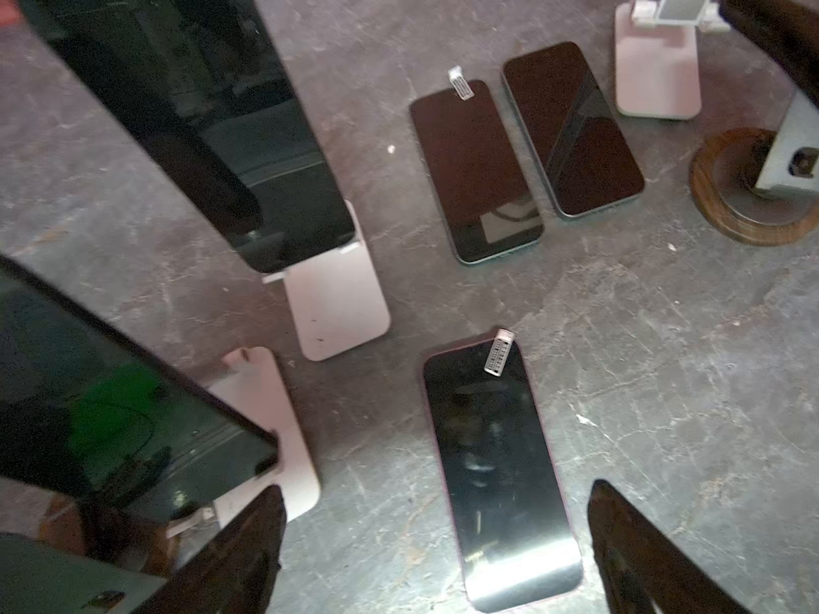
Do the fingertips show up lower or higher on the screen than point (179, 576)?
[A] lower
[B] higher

[B] higher

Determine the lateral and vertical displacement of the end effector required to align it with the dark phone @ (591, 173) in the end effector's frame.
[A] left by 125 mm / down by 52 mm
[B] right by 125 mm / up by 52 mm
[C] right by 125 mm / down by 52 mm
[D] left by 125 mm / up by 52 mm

[B] right by 125 mm / up by 52 mm

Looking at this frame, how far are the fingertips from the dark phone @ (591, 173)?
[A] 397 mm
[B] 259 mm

[B] 259 mm

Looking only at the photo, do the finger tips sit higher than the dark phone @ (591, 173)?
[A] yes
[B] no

[B] no

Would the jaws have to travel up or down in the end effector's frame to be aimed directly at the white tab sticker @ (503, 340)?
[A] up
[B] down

[B] down

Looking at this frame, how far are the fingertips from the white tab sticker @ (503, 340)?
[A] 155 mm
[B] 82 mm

[A] 155 mm

